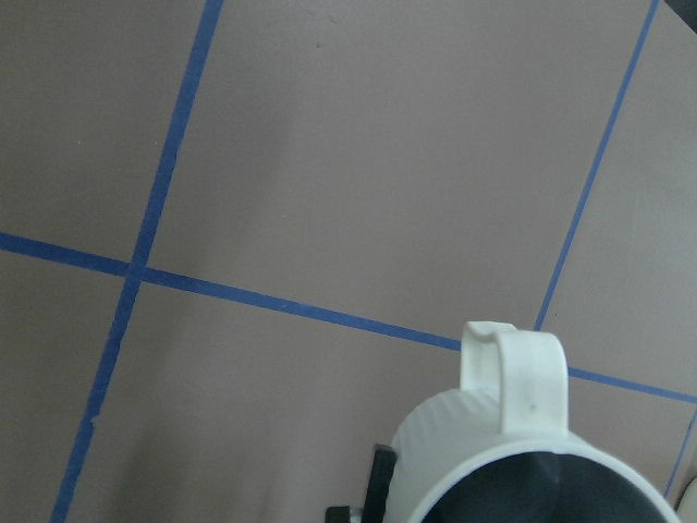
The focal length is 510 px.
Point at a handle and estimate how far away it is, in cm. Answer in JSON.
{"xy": [518, 365], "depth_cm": 17.1}
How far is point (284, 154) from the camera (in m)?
0.361
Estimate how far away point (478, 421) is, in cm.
18.1
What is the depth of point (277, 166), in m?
0.360
